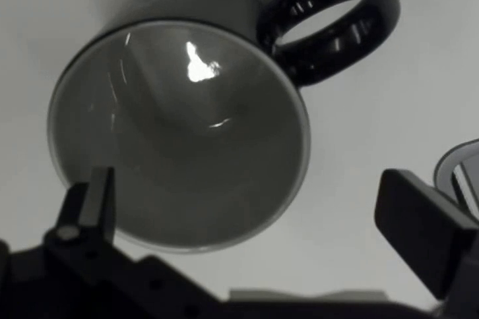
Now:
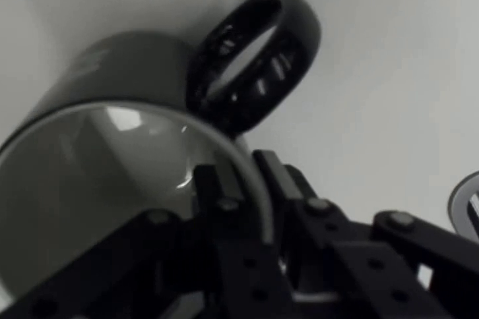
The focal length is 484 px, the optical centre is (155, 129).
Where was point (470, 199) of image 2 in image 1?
[453, 169]
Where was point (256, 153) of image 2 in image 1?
moved
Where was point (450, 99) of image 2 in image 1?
[447, 73]
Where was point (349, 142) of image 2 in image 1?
[349, 107]
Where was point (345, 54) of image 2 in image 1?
hidden
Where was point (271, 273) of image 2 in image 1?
on the gripper
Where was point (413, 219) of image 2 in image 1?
on the gripper
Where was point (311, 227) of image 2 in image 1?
on the gripper
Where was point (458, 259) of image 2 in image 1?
on the gripper
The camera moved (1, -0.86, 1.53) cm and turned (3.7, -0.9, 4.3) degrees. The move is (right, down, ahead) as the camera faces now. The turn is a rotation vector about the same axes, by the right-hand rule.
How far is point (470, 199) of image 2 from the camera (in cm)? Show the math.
In image 1: (453, 169)
Lens distortion: small
Without the rotation = (453, 169) rotated by (-3.7, 0.9, -4.3) degrees = (469, 178)
Parallax in y = 178 - 199 = -21 px
Pixels from centre = 178 - 129 = 49 px
Depth = (focal length · move down - pixels from centre · move ahead) / parallax = (484 · (-0.86) - 49 · 1.53) / (-21) = (-416.24 - 74.97) / (-21) = -491.21 / (-21) = 23.4 cm
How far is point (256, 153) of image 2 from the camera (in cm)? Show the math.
In image 1: it moved, so can't triangulate
Depth by eye ≈ 16.7 cm
